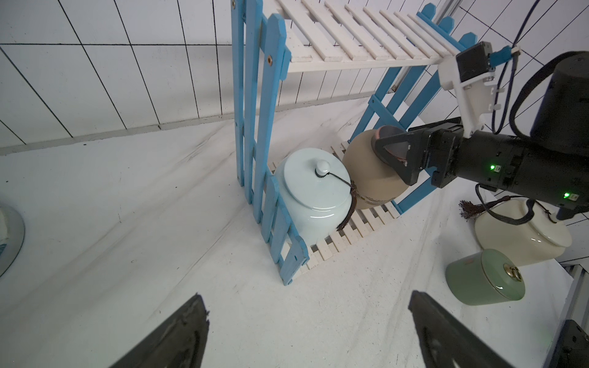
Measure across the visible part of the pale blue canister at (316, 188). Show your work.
Real size ≈ 11.8 cm
Edge pixels: (298, 150), (335, 230)
Apparent size = √((335 - 298)² + (230 - 150)²) = 88 px
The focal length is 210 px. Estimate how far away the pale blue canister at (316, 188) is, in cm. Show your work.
Depth = focal length × real size / apparent size = 210 × 11.8 / 88 = 28.2 cm
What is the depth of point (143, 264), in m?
0.29
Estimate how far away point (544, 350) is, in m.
0.40
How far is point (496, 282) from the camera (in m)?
0.34
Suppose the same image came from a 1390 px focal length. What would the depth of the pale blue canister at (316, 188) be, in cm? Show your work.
Depth = focal length × real size / apparent size = 1390 × 11.8 / 88 = 186.4 cm
